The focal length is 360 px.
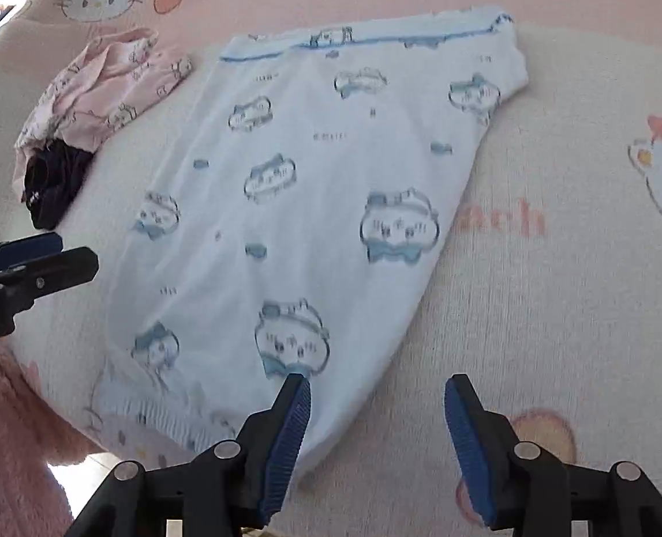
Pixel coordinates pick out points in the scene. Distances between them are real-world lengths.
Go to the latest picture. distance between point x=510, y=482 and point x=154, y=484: 3.2 in.
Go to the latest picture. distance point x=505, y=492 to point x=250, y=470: 2.2 in.
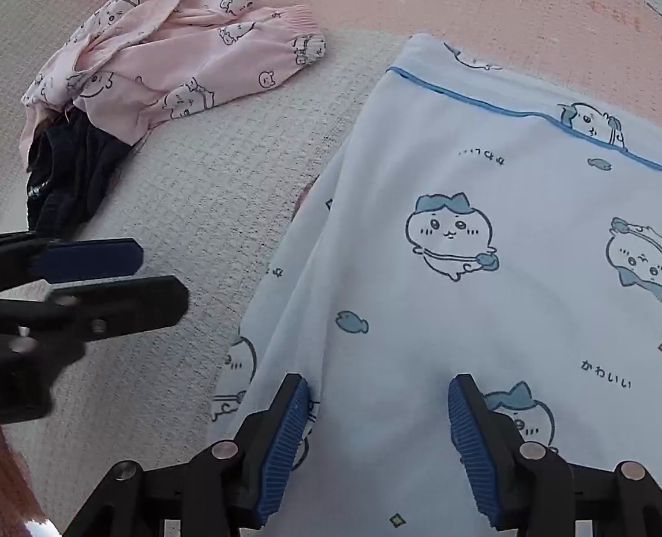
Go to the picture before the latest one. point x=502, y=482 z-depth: 2.4 in.
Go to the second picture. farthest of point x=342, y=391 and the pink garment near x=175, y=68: The pink garment near x=175, y=68.
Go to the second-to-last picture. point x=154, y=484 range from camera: 2.4 in.
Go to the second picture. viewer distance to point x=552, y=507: 2.2 in.
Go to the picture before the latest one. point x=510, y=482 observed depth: 2.4 in.
